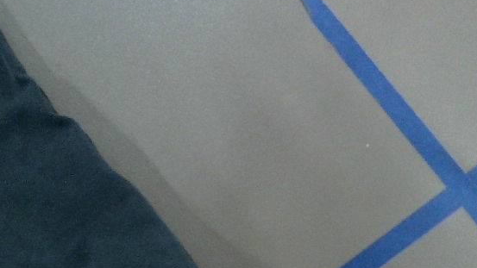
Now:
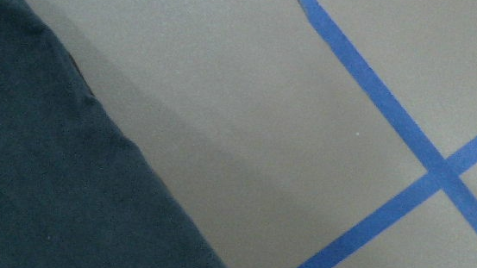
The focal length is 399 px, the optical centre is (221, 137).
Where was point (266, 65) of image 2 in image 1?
[266, 70]
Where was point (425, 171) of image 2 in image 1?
[443, 187]
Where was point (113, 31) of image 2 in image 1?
[95, 32]
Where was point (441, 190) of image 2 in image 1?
[461, 208]
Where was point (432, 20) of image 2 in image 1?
[448, 19]
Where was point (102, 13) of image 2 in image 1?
[83, 12]
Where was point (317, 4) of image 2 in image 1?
[321, 2]
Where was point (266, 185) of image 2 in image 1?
[266, 203]
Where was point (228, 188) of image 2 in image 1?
[223, 206]
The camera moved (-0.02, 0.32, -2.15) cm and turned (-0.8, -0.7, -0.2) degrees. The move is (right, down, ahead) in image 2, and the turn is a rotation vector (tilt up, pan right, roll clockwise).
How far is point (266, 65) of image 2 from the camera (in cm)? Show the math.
Match in image 1: (266, 70)
Lens distortion: small
Without the rotation = (266, 70) rotated by (0.8, 0.7, 0.2) degrees = (271, 64)
Parallax in x = 271 - 266 = 5 px, too small to triangulate
Depth by eye ≈ 20.8 cm
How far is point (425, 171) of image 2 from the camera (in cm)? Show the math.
Match in image 1: (443, 187)
Lens distortion: small
Without the rotation = (443, 187) rotated by (0.8, 0.7, 0.2) degrees = (449, 182)
Parallax in x = 449 - 425 = 24 px
Pixels from centre = 449 - 221 = 228 px
Depth = (focal length · move right - pixels from centre · move ahead) / parallax = (399 · (-0.02) - 228 · (-2.15)) / 24 = (-7.98 - (-490.2)) / 24 = 482.22 / 24 = 20.1 cm
